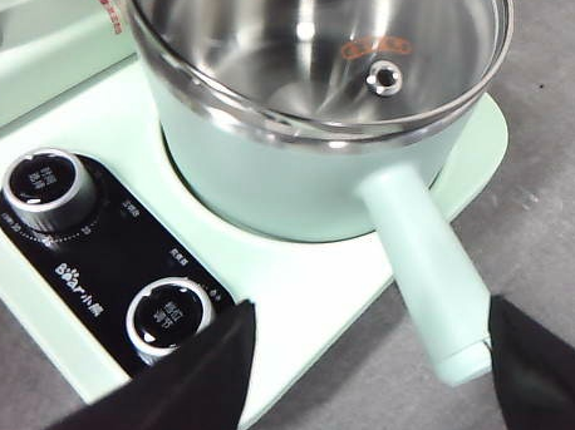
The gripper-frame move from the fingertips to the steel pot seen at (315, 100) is 0.028 m to the left, 0.008 m up and 0.170 m forward.
